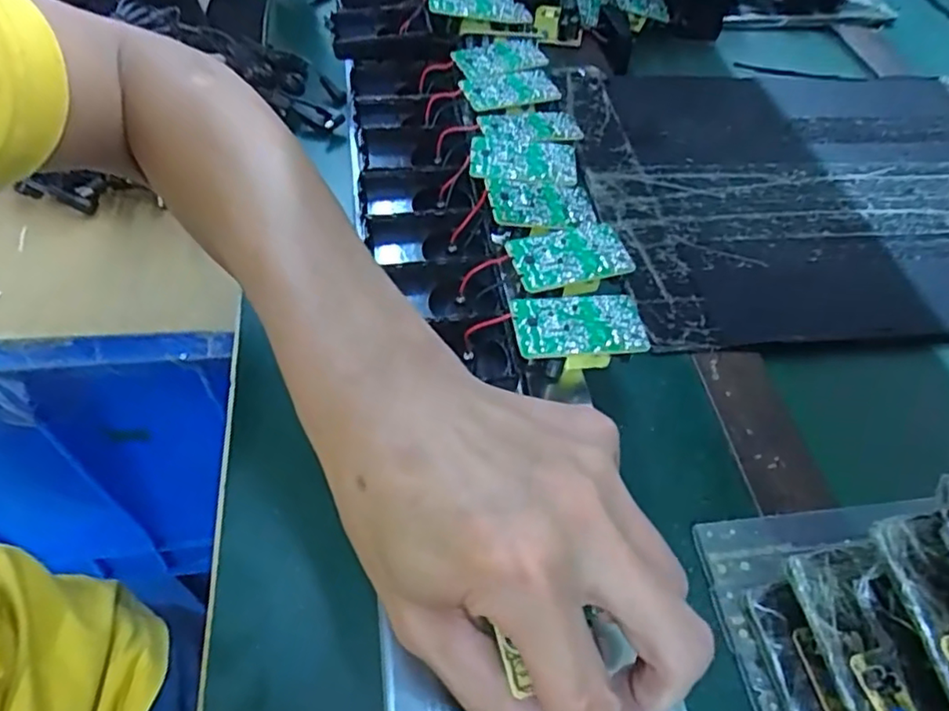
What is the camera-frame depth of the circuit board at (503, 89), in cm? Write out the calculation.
Edge pixels: (465, 98), (555, 85)
True span across the view ≈ 6.3 cm
Span in the image = √((555 − 465)² + (98 − 85)²) = 91 px
Focal length ≈ 630 px
Depth = focal length × true span ÷ span in the image = 630 × 6.3 ÷ 91 = 43.6 cm
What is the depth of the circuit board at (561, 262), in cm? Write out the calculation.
Edge pixels: (514, 268), (624, 246)
True span across the view ≈ 6.1 cm
Span in the image = √((624 − 514)² + (268 − 246)²) = 112 px
Depth = focal length × true span ÷ span in the image = 630 × 6.1 ÷ 112 = 34.3 cm
